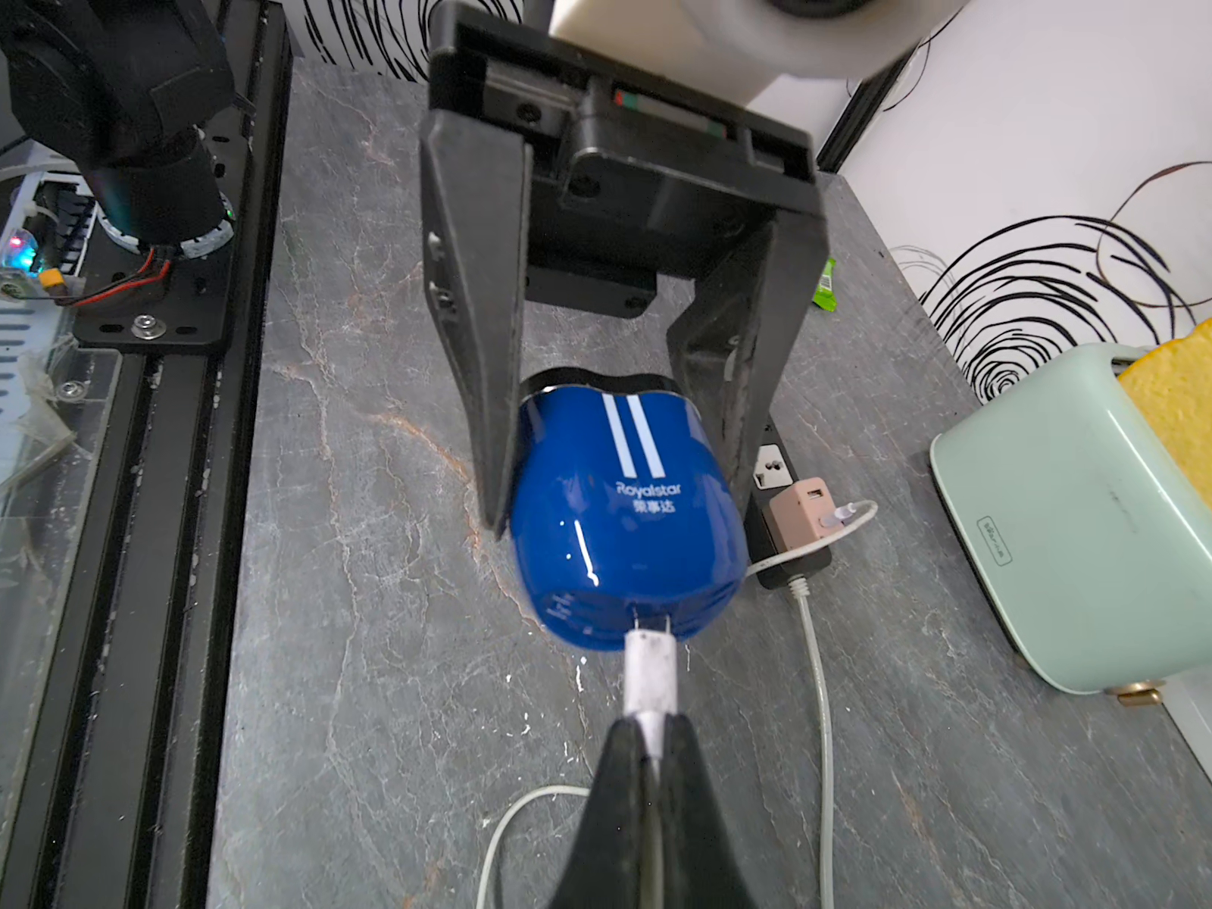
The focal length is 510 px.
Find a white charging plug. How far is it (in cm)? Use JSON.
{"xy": [651, 660], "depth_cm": 9.9}
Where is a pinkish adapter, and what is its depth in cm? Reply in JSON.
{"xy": [800, 504], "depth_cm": 33.2}
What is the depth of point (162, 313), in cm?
31.3
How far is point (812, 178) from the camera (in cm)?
14.2
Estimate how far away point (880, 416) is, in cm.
52.4
